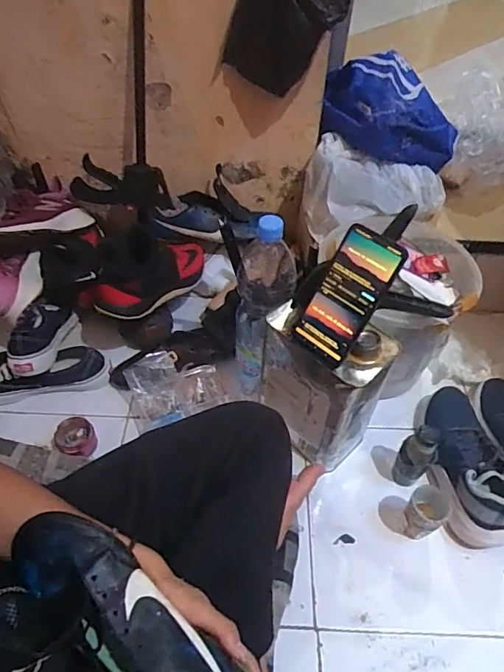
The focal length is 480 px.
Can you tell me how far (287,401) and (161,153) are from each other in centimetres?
54.1

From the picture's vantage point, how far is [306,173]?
35.59 inches

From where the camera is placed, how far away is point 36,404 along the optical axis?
0.79m

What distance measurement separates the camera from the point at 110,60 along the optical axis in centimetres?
78.3

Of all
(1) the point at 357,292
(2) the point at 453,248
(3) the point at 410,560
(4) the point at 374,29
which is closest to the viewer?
(1) the point at 357,292

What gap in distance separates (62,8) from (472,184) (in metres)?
0.83

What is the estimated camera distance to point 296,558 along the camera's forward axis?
25.49 inches

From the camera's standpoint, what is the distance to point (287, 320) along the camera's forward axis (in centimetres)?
63.9

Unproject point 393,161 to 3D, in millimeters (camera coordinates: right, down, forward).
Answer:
(246, -304, 829)

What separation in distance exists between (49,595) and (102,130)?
76.5 centimetres

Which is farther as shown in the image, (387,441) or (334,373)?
(387,441)

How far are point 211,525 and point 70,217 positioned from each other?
2.053ft

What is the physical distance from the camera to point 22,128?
2.820 ft

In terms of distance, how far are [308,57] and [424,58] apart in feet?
3.91

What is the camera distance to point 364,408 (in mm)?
645

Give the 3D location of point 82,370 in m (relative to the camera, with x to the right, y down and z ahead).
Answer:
(-0.283, 0.057, 0.792)

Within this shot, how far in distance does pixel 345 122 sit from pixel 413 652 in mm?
833

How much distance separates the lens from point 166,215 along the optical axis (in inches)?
35.94

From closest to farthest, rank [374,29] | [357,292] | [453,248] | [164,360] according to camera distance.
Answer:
[357,292], [164,360], [453,248], [374,29]

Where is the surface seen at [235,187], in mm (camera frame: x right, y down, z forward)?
(-34, -305, 976)

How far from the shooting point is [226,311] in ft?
2.92

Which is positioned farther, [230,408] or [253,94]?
[253,94]

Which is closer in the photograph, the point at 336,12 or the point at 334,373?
the point at 334,373
